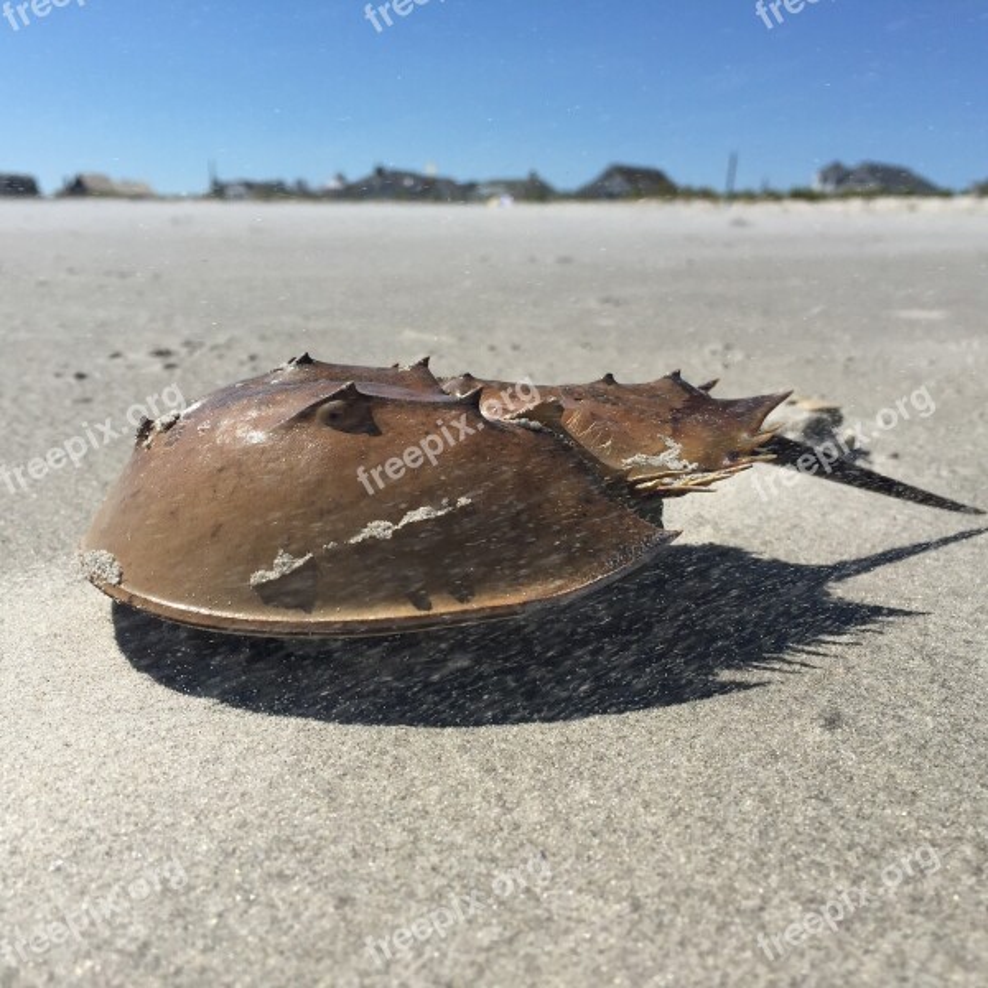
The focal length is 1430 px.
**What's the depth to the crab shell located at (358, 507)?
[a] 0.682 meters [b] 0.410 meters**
[b]

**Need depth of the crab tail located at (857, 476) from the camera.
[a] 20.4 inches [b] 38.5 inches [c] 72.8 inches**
[a]

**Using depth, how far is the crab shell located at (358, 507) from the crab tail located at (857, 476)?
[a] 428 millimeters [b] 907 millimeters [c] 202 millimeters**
[c]

